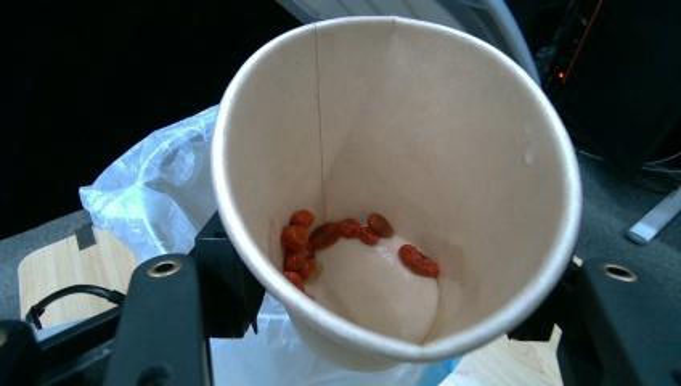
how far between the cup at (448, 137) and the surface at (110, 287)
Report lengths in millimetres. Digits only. 474
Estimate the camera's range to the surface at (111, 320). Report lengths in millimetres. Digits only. 68
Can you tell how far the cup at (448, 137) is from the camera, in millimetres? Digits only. 103
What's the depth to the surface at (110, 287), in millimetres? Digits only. 430
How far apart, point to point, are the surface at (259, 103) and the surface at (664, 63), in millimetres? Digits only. 1690
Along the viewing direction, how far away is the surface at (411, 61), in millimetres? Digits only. 97
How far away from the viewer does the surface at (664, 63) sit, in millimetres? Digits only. 1228
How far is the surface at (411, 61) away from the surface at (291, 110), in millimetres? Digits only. 36
